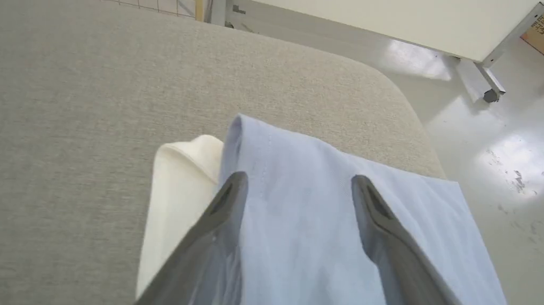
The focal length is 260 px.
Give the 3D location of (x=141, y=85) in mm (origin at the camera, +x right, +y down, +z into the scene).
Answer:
(-98, -51, 204)

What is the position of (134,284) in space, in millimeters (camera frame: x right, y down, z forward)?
(-70, 67, 135)

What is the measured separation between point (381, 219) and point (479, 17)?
126.1cm

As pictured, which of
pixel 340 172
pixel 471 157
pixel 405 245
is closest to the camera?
pixel 405 245

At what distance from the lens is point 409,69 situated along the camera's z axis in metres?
1.097

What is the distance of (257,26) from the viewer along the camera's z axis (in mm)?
963

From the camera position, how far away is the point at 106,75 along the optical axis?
0.200 m

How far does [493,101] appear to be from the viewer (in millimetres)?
1101

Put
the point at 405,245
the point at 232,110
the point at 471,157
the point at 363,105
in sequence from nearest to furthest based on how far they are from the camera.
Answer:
the point at 405,245 → the point at 232,110 → the point at 363,105 → the point at 471,157

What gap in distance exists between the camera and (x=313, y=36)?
1.032m

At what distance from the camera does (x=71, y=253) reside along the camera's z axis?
13.4cm

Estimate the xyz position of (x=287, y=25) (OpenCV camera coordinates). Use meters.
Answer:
(0.061, -0.492, 1.018)

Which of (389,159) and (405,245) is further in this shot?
(389,159)

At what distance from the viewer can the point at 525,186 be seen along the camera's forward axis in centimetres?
86.4

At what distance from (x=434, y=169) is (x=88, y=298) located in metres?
0.290

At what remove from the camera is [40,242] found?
13.3cm

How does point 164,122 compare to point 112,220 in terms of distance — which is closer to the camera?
point 112,220

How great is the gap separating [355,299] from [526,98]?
168.6 centimetres

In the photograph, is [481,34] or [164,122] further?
[481,34]

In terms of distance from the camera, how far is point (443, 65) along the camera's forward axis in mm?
1189

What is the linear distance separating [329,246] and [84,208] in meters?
0.136

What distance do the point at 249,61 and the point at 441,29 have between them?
3.498 ft

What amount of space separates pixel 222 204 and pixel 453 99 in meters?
1.257
